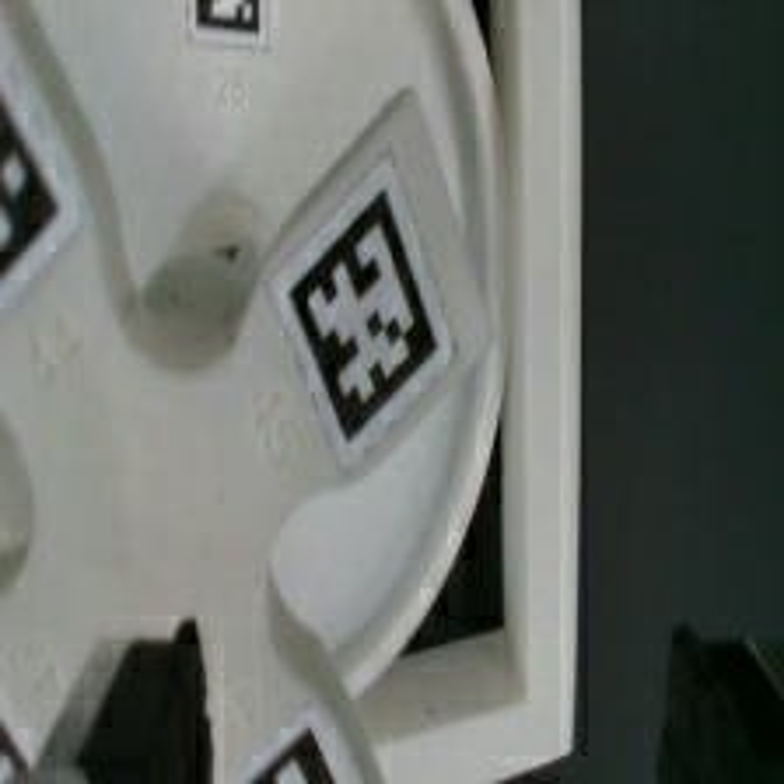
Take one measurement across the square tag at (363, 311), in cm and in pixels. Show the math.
Physical span ~ 2.7 cm
Edge pixels: (290, 341), (433, 284)
Apparent span = sqrt((433 - 290)**2 + (341 - 284)**2) = 154 px
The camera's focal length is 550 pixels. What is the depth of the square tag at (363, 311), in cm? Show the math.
Depth = focal length * physical span / apparent span = 550 * 2.7 / 154 = 9.6 cm
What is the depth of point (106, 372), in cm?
9.5
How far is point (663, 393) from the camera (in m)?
0.242
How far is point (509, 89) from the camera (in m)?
0.194
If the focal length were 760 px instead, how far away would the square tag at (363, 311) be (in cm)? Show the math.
Depth = focal length * physical span / apparent span = 760 * 2.7 / 154 = 13.3 cm
